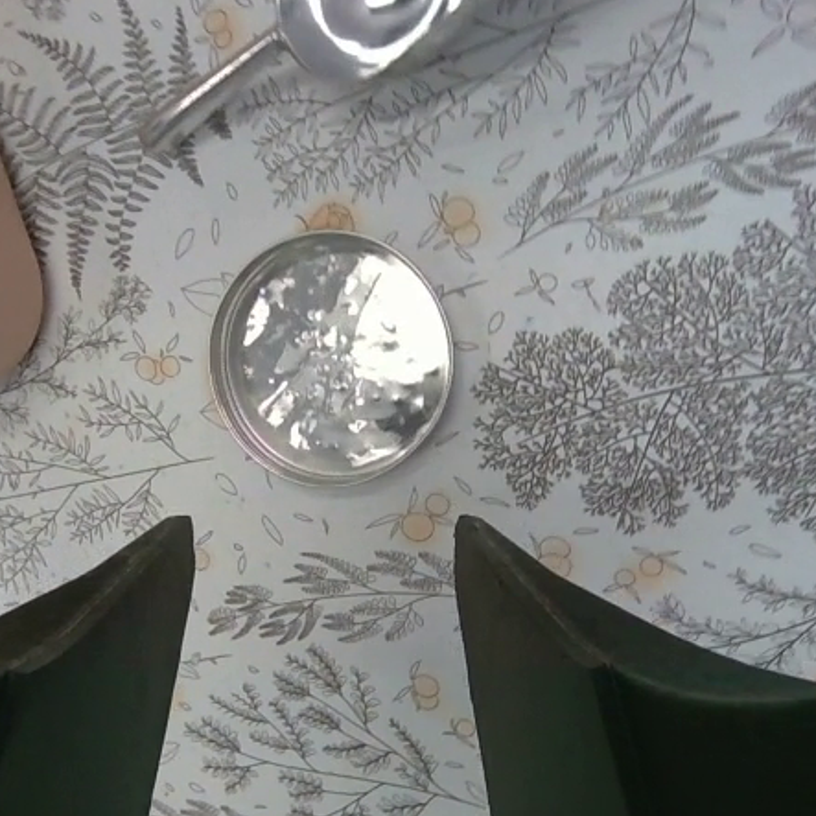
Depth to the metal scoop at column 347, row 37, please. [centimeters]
It's 21.8 cm away.
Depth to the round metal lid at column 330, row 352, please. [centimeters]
It's 25.3 cm away.
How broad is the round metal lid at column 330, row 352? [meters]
It measures about 0.088 m.
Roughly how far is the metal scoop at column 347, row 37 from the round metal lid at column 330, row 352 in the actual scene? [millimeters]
Looks like 98 mm.
